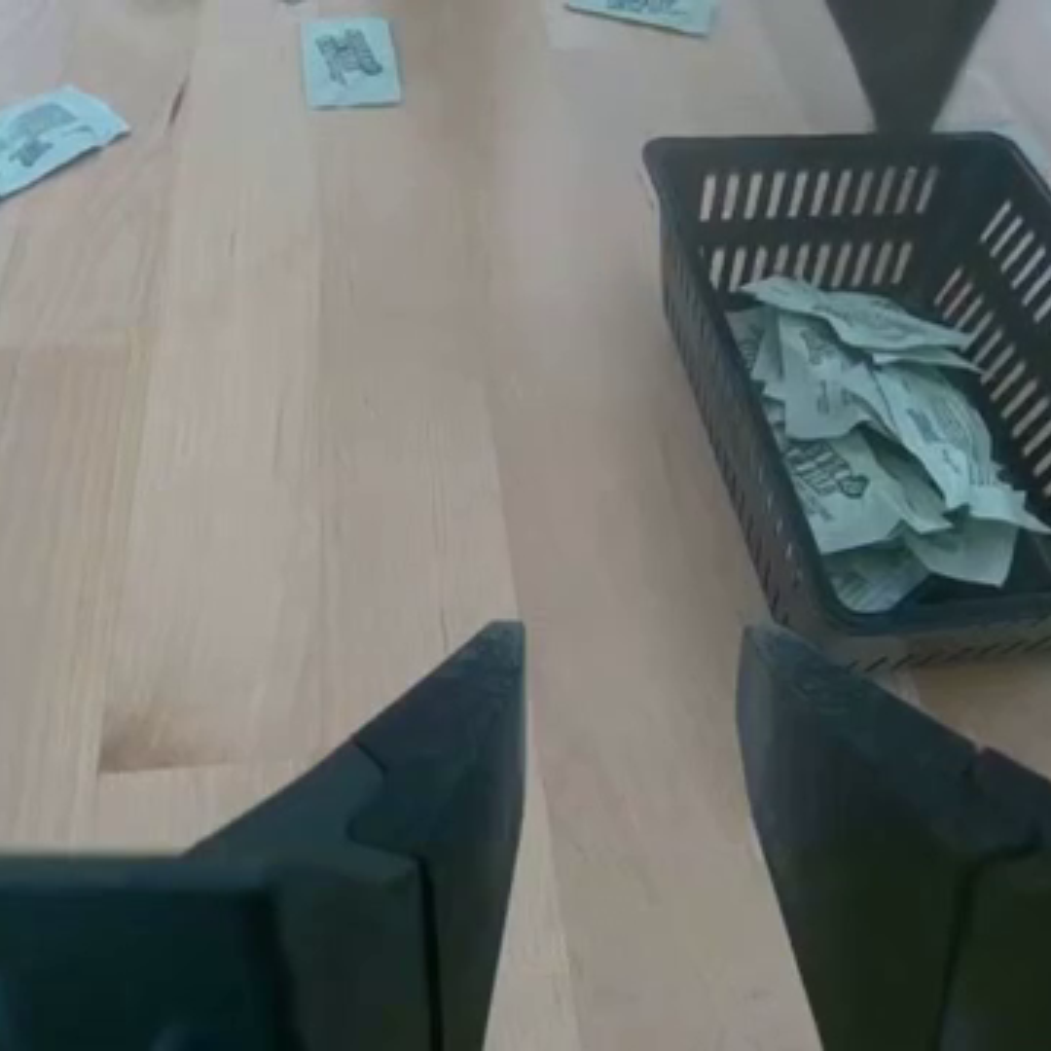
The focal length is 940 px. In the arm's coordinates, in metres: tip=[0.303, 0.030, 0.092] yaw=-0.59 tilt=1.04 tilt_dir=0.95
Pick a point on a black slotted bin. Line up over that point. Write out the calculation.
Black slotted bin: pixel (906, 217)
Going straight down, the gripper lands at: (568, 936)
Gap right in the image: about 0.102 m
Gap up in the image: about 0.200 m
Image right, in the arm's axes = (cos(yaw), sin(yaw)) = (cos(-0.59), sin(-0.59)) = (0.831, -0.556)
Image up, in the arm's axes = (-sin(yaw), cos(yaw)) = (0.556, 0.831)
Move = gap right * image right + gap up * image up = 0.102 * (0.831, -0.556) + 0.200 * (0.556, 0.831) = (0.196, 0.109) m
New position = tip + move = (0.303, 0.030) + (0.196, 0.109) = (0.499, 0.139) m
Distance to move = sqrt(0.196^2 + 0.109^2) = 0.224 m
Lined up before the move (within 0.02 m)? 0.224 >= 0.02, so no
